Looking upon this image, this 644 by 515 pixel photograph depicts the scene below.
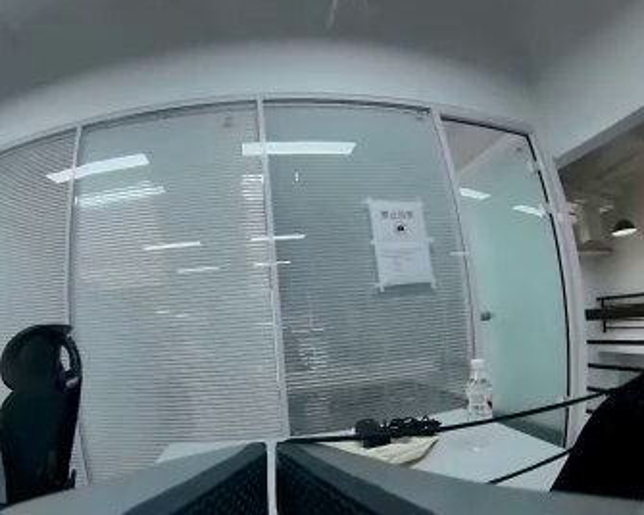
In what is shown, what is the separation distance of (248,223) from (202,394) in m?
0.867

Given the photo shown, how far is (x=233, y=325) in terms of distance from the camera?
127.8cm

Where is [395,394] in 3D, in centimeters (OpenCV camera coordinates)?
(39.2, 68.8, 137.6)

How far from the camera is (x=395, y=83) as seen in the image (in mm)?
1847

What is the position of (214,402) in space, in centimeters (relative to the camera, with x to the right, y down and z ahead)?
(-49.2, 67.6, 117.4)

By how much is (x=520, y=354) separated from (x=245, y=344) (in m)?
1.824

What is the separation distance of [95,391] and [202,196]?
3.728ft

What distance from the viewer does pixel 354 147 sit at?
1.647 m

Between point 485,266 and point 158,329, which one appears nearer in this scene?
point 158,329

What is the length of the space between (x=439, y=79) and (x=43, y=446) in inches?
109.16

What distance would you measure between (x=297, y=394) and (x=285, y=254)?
0.686 metres

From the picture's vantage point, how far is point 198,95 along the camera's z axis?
1.544 meters

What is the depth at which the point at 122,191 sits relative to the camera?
1311 mm

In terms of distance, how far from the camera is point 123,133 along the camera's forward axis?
4.573 ft

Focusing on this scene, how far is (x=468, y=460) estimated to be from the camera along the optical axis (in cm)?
55.9

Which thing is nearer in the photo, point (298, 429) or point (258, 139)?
point (298, 429)

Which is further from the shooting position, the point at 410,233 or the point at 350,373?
the point at 410,233

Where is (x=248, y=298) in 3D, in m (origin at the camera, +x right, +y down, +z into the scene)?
(-0.343, 0.193, 1.323)

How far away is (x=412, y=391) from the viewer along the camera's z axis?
1.402 metres

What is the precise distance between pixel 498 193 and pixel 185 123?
2.075 meters

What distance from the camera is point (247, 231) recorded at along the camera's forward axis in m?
1.397
